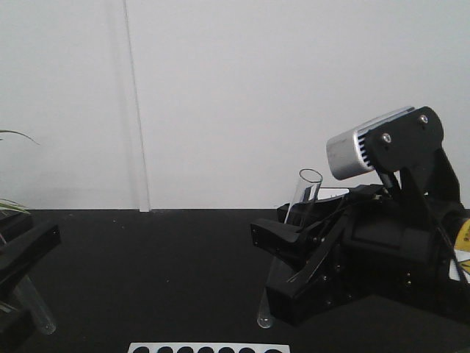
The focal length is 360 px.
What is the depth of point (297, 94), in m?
0.873
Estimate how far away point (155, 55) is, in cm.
83.7
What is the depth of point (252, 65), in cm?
84.3
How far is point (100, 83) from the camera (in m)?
0.872
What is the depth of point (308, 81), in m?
0.862
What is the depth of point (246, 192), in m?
0.985
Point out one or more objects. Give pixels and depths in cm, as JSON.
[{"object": "tall clear test tube", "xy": [313, 178], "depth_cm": 96.7}, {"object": "green plant leaves", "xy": [6, 205], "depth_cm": 55.8}]
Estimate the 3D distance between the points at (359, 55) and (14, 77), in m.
0.809
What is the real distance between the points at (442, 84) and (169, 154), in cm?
69.0
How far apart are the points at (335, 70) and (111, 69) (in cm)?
52.9
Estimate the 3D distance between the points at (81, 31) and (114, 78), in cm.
11.8
